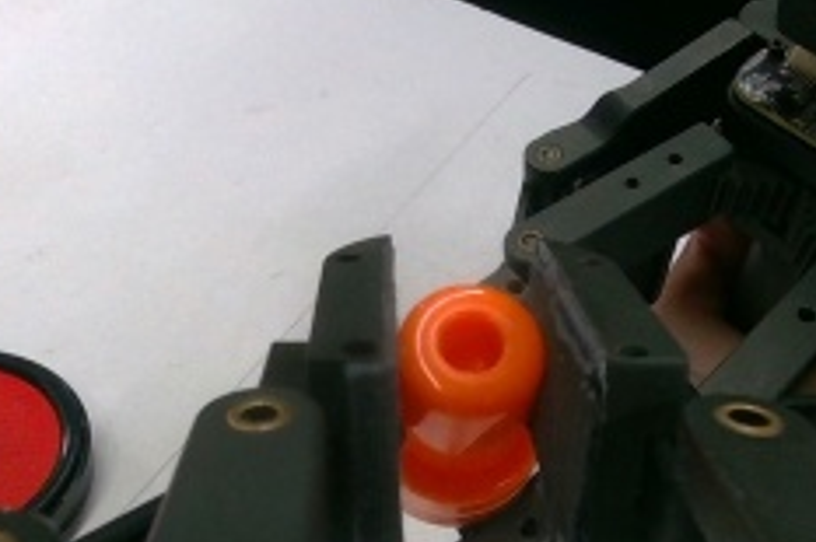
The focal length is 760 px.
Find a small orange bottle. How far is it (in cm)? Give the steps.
Location: (467, 333)
Opposite edges: (472, 288), (472, 519)
Span in the image = 519 − 288 = 231 px
Actual span ≈ 3.2 cm
Distance from the camera = focal length × actual span ÷ span in the image = 760 × 3.2 ÷ 231 = 10.5 cm
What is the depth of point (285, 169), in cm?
31.4
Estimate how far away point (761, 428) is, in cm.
7.3
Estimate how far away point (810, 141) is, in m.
0.131
